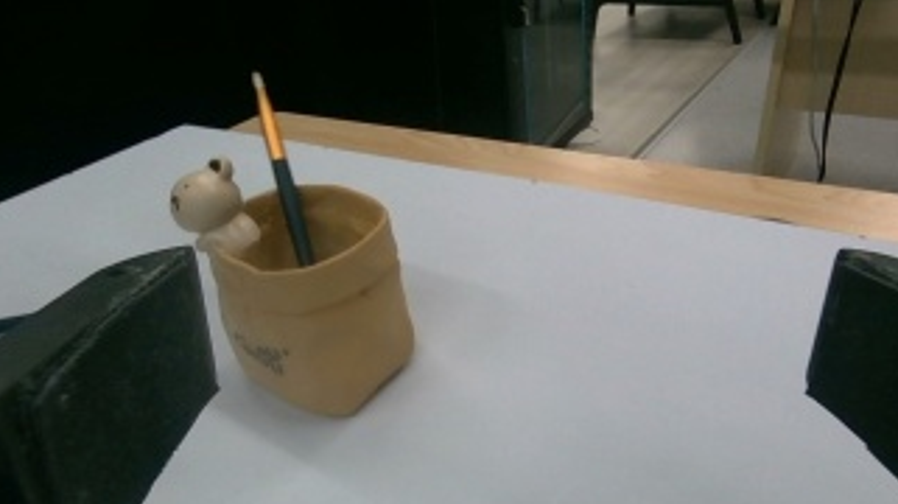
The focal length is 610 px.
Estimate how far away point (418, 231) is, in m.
0.388
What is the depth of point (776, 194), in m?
0.418
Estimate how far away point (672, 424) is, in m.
0.240
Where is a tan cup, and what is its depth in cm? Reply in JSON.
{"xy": [314, 320], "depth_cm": 23.0}
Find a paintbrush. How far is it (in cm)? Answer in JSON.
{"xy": [286, 189], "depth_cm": 26.8}
